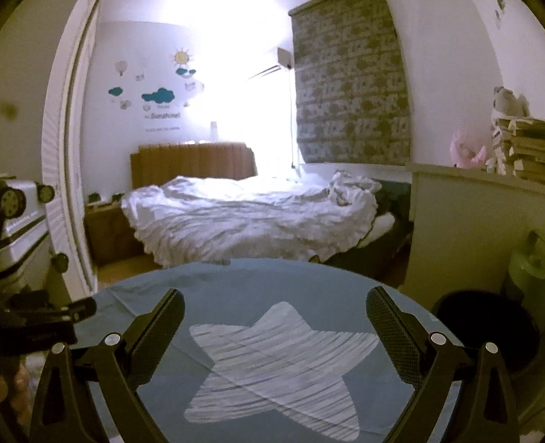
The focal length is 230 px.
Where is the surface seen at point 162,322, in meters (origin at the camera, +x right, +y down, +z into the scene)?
(-0.046, 0.041, 0.080)

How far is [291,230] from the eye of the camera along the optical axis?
2.622ft

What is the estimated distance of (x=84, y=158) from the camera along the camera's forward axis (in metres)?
1.657

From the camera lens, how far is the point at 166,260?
3.410 ft

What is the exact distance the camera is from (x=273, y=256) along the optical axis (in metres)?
0.670

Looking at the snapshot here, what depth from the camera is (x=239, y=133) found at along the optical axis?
285.2 cm

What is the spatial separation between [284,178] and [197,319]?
2.479 m

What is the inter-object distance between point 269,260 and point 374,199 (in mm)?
1075

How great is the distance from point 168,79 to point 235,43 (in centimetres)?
110.7

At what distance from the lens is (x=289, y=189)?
2111 millimetres

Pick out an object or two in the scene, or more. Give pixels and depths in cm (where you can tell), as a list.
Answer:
- dark round bin (491, 337)
- star (279, 366): 19.8 cm

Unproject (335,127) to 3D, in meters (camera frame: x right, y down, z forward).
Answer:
(0.594, -0.898, 1.977)

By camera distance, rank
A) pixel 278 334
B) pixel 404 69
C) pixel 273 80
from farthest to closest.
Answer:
pixel 273 80
pixel 404 69
pixel 278 334

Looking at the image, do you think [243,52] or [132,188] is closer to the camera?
[132,188]

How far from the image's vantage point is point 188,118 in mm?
2375

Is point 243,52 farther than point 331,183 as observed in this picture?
Yes

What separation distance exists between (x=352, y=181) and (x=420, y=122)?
77.4cm

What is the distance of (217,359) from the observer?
20.8 cm
